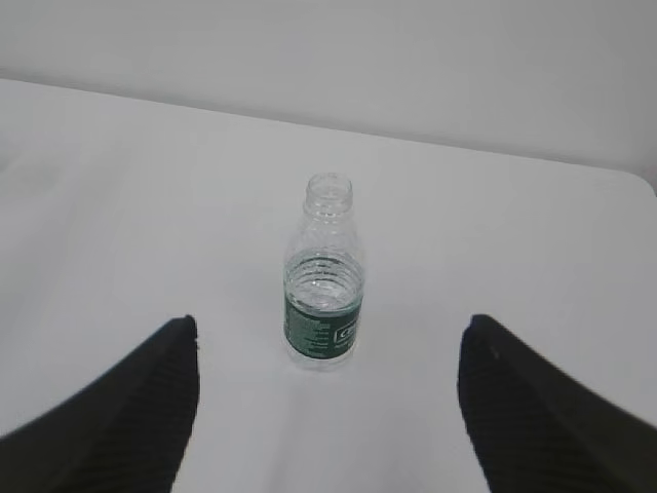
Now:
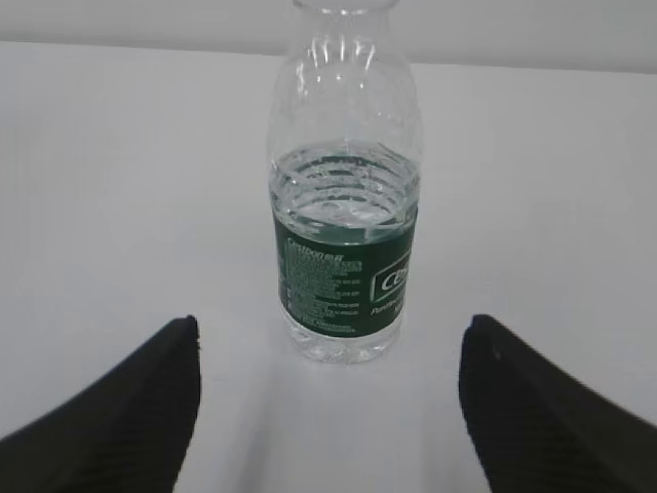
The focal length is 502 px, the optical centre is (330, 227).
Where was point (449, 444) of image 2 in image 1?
[370, 420]
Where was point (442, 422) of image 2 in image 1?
[369, 408]
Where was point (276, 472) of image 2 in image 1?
[277, 429]
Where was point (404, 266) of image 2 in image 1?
[354, 324]
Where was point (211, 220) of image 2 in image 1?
[241, 266]
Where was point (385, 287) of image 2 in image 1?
[342, 335]
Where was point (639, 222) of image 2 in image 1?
[516, 288]
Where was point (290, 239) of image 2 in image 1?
[292, 309]
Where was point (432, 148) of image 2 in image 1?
[394, 217]
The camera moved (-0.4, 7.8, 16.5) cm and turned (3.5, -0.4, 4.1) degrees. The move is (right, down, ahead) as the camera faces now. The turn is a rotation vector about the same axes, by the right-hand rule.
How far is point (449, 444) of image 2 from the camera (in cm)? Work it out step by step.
In image 1: (370, 420)
Lens distortion: small
Without the rotation = (370, 420) rotated by (-3.5, 0.4, -4.1) degrees = (390, 453)
Parallax in x = 390 - 449 = -59 px
Pixels from centre = 390 - 330 = 60 px
Depth = (focal length · move right - pixels from centre · move ahead) / parallax = (502 · (-0.4) - 60 · 16.5) / (-59) = (-200.8 - 990) / (-59) = -1190.8 / (-59) = 20.2 cm
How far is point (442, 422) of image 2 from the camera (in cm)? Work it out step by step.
In image 1: (369, 408)
Lens distortion: small
Without the rotation = (369, 408) rotated by (-3.5, 0.4, -4.1) degrees = (388, 440)
Parallax in x = 388 - 442 = -54 px
Pixels from centre = 388 - 330 = 58 px
Depth = (focal length · move right - pixels from centre · move ahead) / parallax = (502 · (-0.4) - 58 · 16.5) / (-54) = (-200.8 - 957) / (-54) = -1157.8 / (-54) = 21.4 cm
